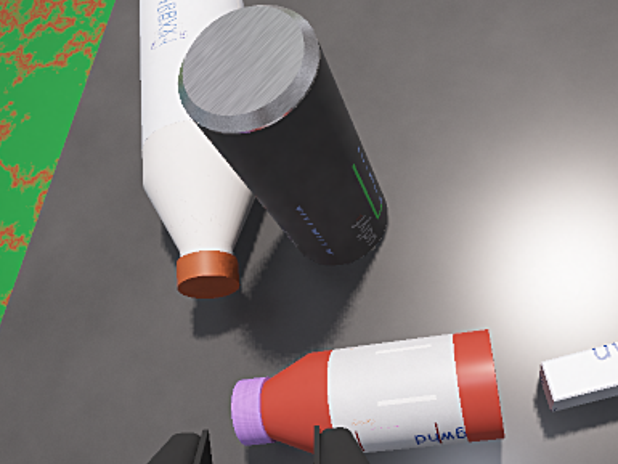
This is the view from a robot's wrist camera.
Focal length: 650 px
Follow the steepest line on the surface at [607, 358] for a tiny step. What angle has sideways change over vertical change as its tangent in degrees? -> 90
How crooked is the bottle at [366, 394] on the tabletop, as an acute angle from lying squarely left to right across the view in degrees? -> 3
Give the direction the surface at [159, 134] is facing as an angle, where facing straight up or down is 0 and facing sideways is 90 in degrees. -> 18
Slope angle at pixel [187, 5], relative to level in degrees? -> 19
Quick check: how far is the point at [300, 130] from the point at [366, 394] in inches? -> 4
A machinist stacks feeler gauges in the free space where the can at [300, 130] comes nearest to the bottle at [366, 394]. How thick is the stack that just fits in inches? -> 2
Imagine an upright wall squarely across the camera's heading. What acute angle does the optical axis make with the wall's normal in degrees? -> 60
